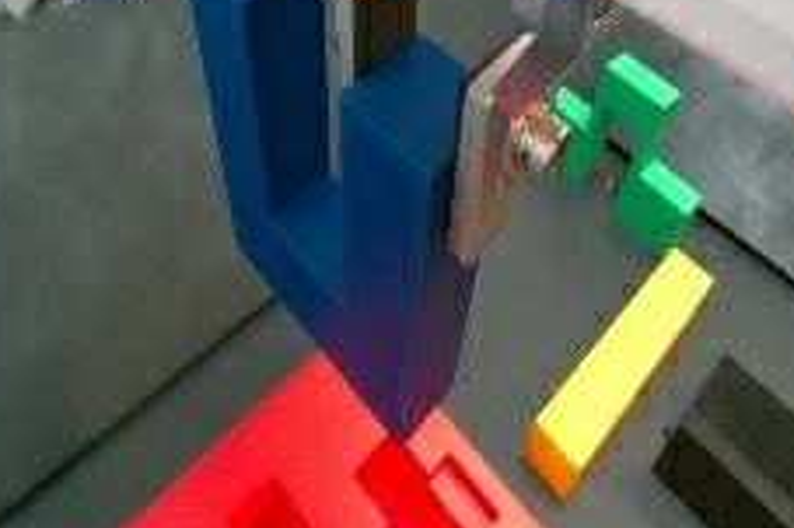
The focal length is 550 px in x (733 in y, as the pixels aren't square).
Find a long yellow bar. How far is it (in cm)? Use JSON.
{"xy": [571, 431], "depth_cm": 36.9}
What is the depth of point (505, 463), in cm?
39.5
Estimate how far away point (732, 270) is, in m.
0.51
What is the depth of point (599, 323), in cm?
46.9
